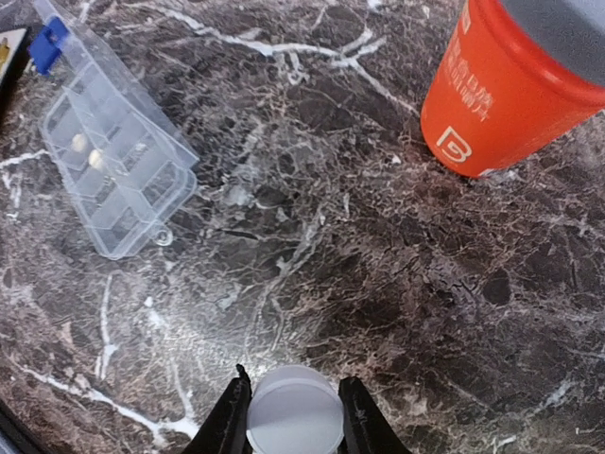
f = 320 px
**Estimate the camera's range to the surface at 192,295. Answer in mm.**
157 millimeters

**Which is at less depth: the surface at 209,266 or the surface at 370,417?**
The surface at 370,417

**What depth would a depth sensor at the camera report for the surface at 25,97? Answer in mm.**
200 millimeters

